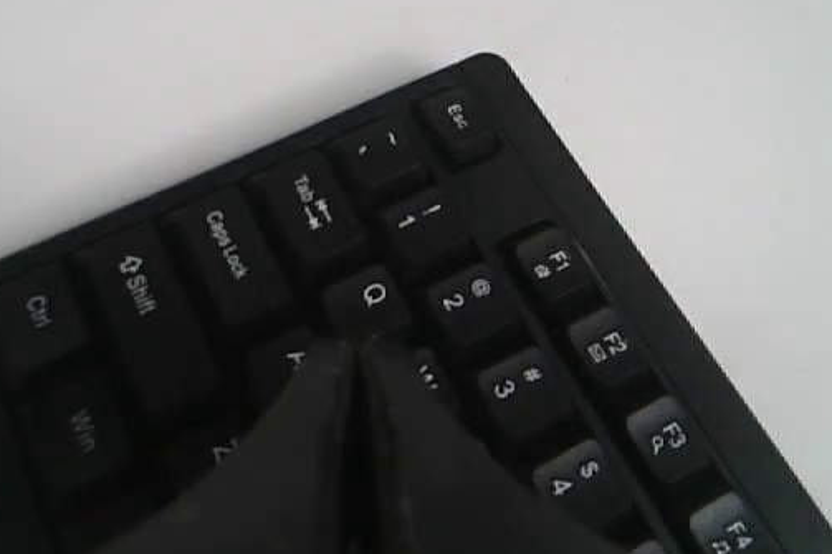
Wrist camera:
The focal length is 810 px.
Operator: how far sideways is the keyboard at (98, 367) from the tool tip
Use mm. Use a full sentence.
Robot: Relative to the jaws, the side-to-side position of the keyboard at (98, 367) is 48 mm left.
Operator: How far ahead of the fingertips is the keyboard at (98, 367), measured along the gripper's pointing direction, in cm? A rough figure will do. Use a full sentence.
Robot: Depth-wise, along the approach, the keyboard at (98, 367) lies in front of the fingers by 3 cm.
